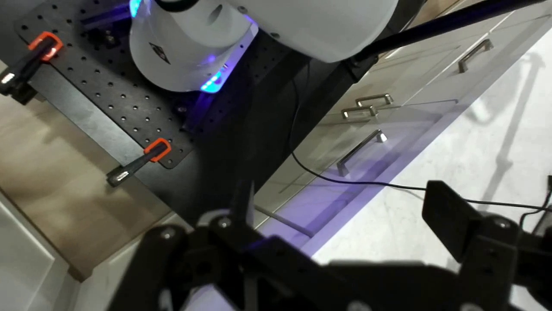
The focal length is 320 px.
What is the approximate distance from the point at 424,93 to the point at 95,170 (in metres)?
1.130

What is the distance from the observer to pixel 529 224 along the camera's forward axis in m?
0.723

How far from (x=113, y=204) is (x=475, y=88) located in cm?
120.8

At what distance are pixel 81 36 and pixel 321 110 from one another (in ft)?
1.520

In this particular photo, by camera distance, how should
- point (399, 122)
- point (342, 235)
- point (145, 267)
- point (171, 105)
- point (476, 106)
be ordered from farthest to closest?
point (399, 122)
point (476, 106)
point (171, 105)
point (342, 235)
point (145, 267)

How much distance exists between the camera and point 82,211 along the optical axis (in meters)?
1.148

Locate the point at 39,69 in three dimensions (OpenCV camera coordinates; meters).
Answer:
(-0.354, -0.128, 0.470)

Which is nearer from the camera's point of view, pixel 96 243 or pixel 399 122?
pixel 399 122

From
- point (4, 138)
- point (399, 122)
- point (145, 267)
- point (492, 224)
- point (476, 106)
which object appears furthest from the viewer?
point (4, 138)

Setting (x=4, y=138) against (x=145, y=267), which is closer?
(x=145, y=267)

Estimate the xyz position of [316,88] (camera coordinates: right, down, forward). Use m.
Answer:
(0.083, -0.148, 0.697)

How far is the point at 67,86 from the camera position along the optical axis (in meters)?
0.487

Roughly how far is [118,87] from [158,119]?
7.8cm

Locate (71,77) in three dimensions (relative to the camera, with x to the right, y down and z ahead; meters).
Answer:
(-0.317, -0.120, 0.485)

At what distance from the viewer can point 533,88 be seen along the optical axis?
0.722m

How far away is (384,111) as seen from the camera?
89.0cm

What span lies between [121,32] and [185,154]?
0.222m

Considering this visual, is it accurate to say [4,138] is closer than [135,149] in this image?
No

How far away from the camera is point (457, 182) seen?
24.67 inches

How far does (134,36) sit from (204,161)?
233 mm

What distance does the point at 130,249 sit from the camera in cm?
105.7

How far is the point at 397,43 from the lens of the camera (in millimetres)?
637

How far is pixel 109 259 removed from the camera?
1097 millimetres
